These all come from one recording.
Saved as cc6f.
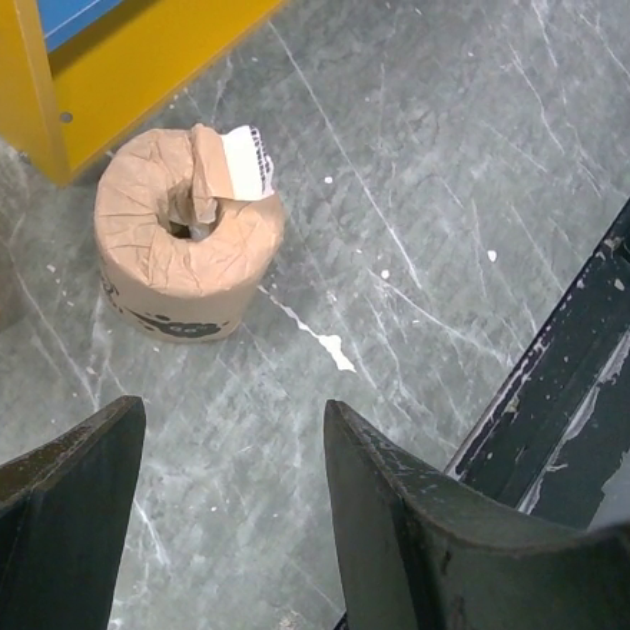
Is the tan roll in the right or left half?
left
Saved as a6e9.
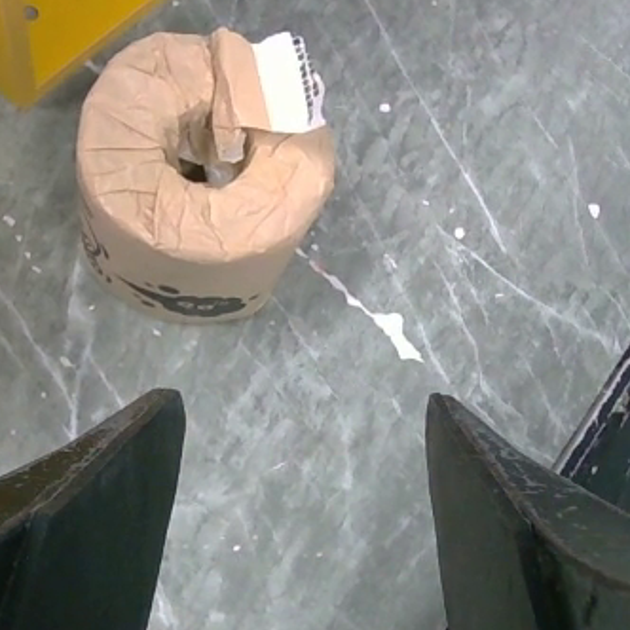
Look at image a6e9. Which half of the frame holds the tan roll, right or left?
left
